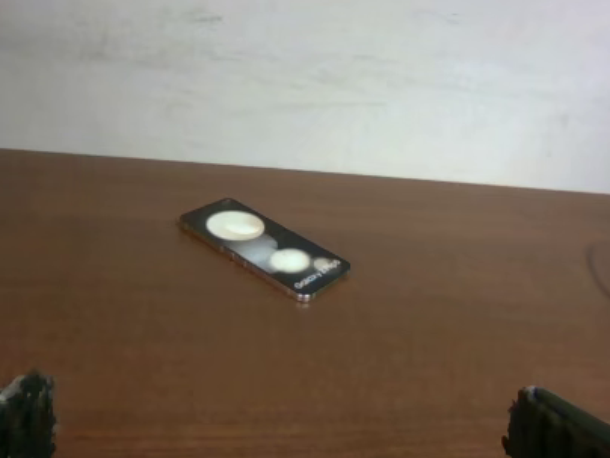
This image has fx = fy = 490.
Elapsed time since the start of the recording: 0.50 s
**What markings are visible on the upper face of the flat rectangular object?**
It bears pale, rounded shapes on a dark background, with light lettering near one end.

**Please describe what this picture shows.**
A small, flat, dark rectangular object lies on a brown surface in front of a pale wall, with parts of dark gripper fingers visible at the lower corners.

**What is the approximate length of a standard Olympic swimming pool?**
A standard Olympic swimming pool is 50 metres long.

**What's the camera's distance to the surface at [11, 262]? (in cm)**
Measured from the camera, the surface at [11, 262] is 40.0 cm away.

**What's the camera depth reading for the black phone near [264, 251]? (in cm)**
Seen from the camera, the black phone near [264, 251] lies at a depth of 45.0 cm.

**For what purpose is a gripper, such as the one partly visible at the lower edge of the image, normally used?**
A gripper is normally used to grasp, hold and move objects.

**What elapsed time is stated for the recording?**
0.50 seconds

**the surface at [222, 306] vs the surface at [571, 262], which is further away**
Looking at the surface at [222, 306] and the surface at [571, 262], the one further back is the surface at [571, 262].

